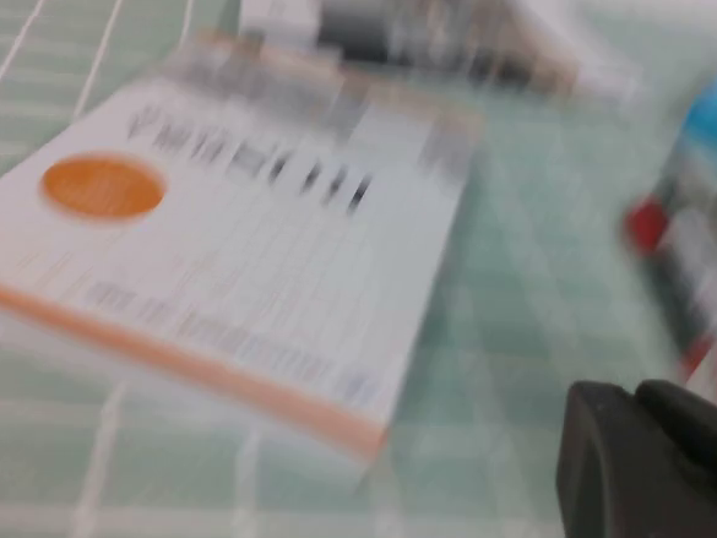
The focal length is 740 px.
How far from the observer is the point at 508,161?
471 millimetres

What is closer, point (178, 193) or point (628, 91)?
point (178, 193)

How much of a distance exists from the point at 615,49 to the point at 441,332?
0.45m

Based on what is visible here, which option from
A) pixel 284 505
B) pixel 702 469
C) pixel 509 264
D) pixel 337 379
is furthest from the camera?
pixel 509 264

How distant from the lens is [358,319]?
0.30 metres

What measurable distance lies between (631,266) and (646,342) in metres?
0.06

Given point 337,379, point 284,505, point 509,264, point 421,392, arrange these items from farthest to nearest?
point 509,264, point 421,392, point 337,379, point 284,505

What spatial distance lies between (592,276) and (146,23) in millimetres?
342

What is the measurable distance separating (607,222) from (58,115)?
0.31 m

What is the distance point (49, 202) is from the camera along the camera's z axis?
31.8 centimetres

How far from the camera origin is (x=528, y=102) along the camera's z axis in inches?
21.52

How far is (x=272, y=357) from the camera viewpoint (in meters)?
0.28

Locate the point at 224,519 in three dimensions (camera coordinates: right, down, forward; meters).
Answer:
(-0.043, 0.080, 0.238)

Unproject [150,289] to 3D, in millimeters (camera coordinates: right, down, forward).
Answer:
(-82, 8, 290)

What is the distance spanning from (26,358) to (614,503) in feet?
0.79

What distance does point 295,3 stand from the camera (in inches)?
22.14

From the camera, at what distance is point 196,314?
11.25 inches

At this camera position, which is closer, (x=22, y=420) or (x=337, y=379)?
(x=22, y=420)

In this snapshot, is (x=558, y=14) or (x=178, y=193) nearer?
(x=178, y=193)

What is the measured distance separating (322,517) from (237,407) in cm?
4.9

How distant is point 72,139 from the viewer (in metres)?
0.36

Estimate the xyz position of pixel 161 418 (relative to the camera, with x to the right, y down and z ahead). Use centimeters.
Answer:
(-7.0, 5.3, 26.2)

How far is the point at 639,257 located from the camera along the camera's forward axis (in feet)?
1.37
